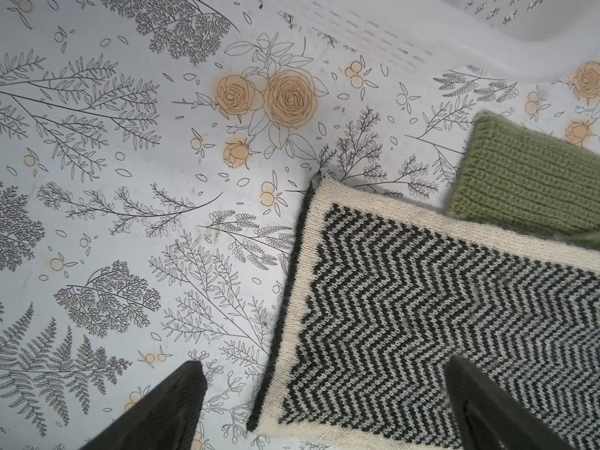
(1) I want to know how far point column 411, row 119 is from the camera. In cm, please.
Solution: 18.6 cm from the camera.
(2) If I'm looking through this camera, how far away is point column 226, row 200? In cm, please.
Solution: Depth: 19.7 cm.
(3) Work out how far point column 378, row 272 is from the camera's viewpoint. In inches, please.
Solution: 7.8 in from the camera.
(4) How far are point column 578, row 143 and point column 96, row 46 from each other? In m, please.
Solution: 0.365 m or so.
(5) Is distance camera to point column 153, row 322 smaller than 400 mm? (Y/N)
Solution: Y
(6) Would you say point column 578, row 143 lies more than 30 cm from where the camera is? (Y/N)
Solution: N
